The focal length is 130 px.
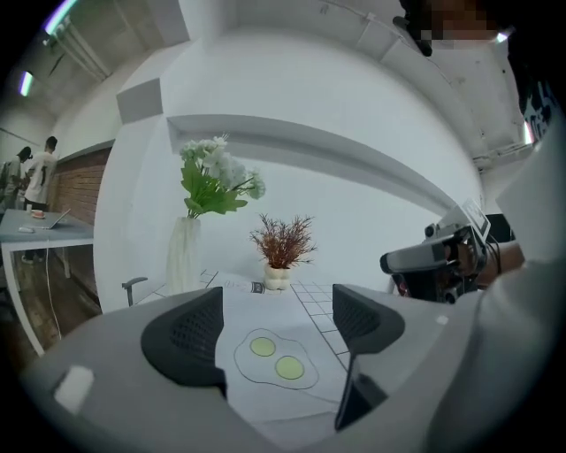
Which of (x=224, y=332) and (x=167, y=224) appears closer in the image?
(x=224, y=332)

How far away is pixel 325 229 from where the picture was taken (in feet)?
2.347

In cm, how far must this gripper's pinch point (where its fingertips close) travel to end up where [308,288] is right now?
44.7

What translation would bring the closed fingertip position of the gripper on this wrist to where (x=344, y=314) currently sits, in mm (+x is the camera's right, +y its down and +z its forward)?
(32, 3, -40)

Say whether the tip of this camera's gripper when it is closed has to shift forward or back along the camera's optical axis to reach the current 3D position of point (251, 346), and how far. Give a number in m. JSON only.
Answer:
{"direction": "forward", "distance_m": 0.079}

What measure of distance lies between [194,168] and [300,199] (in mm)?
569

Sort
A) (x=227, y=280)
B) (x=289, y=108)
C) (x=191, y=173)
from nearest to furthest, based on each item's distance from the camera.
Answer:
(x=191, y=173) < (x=227, y=280) < (x=289, y=108)

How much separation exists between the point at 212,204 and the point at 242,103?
641 millimetres

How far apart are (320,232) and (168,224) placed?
0.850m

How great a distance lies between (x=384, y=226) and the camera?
2.520 ft

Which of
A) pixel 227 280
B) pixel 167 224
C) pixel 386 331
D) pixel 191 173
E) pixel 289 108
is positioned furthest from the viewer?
pixel 167 224

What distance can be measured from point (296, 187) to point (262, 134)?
1.178 feet

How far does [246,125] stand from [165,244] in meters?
0.786

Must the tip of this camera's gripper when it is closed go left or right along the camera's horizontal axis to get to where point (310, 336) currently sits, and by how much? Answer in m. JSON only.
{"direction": "right", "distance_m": 0.055}

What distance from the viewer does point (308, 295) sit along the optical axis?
43.4 cm

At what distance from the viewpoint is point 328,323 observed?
282 millimetres

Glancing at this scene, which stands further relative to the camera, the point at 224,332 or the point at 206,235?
the point at 206,235

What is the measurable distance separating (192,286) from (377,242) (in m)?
0.966

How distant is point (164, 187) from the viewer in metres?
0.611

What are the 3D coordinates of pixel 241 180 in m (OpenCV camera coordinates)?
(-0.073, -0.083, 0.237)

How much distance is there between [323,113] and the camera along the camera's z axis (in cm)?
56.7

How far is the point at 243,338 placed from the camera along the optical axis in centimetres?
20.5

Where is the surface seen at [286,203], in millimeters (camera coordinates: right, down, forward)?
(25, -112, 693)

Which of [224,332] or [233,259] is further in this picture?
[233,259]

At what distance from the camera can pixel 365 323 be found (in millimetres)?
50

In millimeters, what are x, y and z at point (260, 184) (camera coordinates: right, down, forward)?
(-40, -76, 246)

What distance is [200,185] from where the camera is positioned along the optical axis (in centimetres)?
20.1
